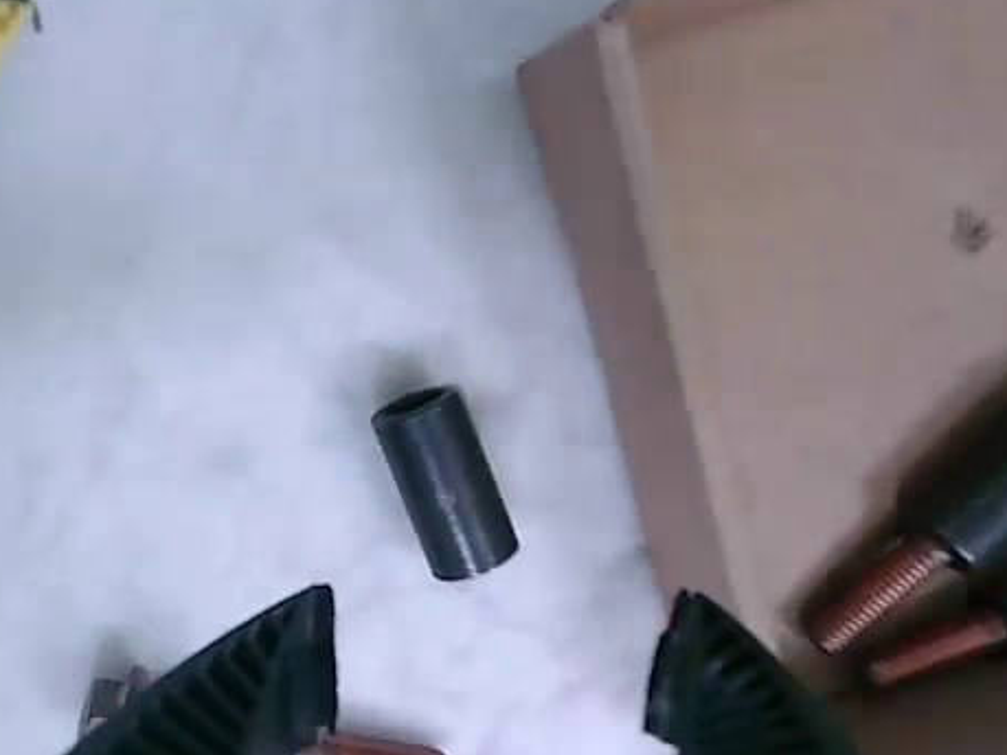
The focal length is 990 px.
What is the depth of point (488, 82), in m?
0.18
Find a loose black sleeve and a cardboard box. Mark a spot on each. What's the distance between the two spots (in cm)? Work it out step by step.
Loose black sleeve: at (444, 483), depth: about 17.8 cm
Cardboard box: at (810, 262), depth: about 19.8 cm
Gap in the image plane: about 8.6 cm
Depth gap = 19.8 - 17.8 = 2.0 cm
Straight-line distance = sqrt(gap in the image plane^2 + depth gap^2) = sqrt(8.6^2 + 2.0^2) = 8.8 cm
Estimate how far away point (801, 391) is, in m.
0.20
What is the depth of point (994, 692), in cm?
21.3
